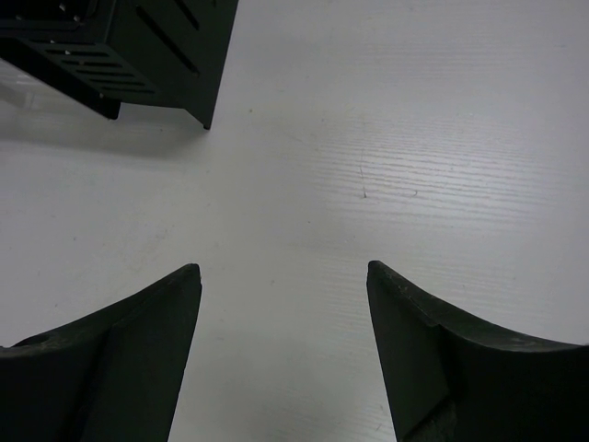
Depth of point <121, 131> from the viewer?
Answer:
About 34.4 centimetres.
closer to camera: point <218, 57> or point <174, 368>?
Answer:
Point <174, 368>.
Any idea how far point <539, 200> is from point <425, 15>?
Answer:
About 17.1 centimetres.
Point <153, 230> is how far from the camera?
Answer:
About 32.2 centimetres.
Can you measure point <218, 57> to point <174, 368>?
Answer:
About 27.6 centimetres.
More than 32 centimetres between the camera and point <539, 200>? (yes/no)
Answer:
No.
